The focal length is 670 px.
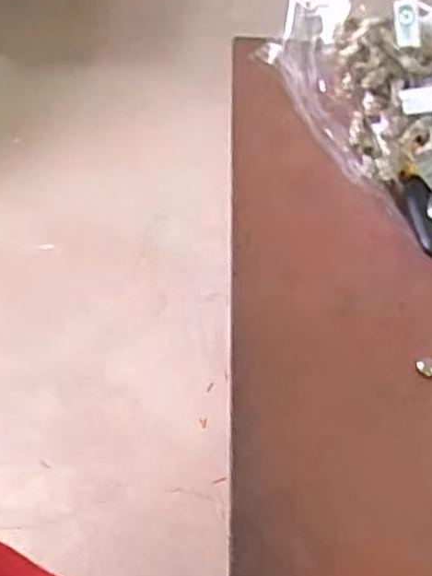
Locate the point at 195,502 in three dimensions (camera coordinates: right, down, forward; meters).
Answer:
(-0.034, 0.349, 1.054)

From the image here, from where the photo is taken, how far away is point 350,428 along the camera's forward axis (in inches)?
13.03

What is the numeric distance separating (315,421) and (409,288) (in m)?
0.108

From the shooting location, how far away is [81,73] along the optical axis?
1.952 metres

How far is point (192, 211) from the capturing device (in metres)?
1.679

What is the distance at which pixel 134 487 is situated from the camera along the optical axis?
1051 mm

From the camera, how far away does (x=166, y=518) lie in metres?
1.041

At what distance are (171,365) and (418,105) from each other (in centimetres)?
88.9

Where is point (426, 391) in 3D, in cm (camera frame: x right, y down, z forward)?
(11.3, 5.5, 34.4)

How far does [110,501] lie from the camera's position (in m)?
1.038

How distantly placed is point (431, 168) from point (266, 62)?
0.391 feet

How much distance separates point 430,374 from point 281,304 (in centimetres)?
9.6

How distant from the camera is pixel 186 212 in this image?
1666 millimetres

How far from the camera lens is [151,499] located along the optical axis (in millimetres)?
1047

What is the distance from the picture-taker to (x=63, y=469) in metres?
1.113

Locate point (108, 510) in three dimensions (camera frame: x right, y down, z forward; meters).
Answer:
(-0.169, 0.349, 1.034)
